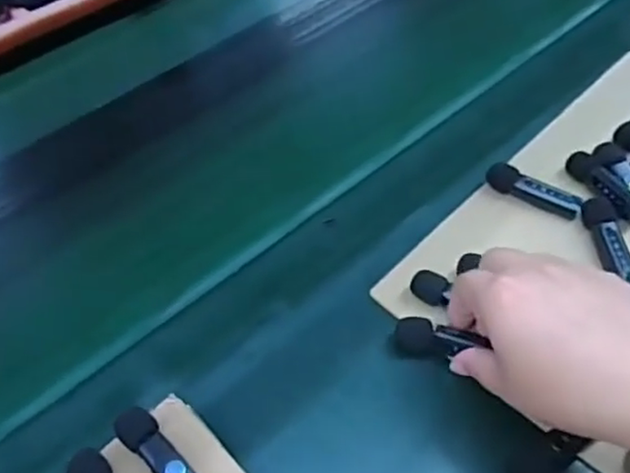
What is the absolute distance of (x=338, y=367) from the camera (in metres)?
0.386

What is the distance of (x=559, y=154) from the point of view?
19.38 inches

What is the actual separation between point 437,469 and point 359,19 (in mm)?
459

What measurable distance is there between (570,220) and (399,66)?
224 millimetres

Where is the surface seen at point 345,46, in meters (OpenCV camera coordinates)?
(0.029, -0.189, 0.624)

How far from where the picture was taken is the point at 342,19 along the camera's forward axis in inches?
25.73

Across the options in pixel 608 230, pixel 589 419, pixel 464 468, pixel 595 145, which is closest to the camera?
pixel 589 419

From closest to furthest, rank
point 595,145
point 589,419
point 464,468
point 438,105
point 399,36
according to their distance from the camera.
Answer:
point 589,419
point 464,468
point 595,145
point 438,105
point 399,36

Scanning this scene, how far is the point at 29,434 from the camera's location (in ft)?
1.149

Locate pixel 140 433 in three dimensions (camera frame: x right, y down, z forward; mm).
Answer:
(-91, 102, 322)

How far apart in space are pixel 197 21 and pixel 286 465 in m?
0.559

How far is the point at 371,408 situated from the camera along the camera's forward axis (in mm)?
370

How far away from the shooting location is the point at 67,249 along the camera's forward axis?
44.5 cm

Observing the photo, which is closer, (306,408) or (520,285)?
(520,285)

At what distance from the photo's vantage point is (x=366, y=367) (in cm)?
38.6

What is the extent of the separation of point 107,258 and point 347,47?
32.4 centimetres

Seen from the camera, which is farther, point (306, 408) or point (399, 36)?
point (399, 36)

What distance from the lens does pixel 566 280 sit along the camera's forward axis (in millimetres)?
319

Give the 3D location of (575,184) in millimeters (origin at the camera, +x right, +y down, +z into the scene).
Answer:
(185, -38, 476)

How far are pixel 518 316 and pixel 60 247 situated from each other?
1.030 ft

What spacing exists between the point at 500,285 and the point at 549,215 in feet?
0.532

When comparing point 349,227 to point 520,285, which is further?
point 349,227

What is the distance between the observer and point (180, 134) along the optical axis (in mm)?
558
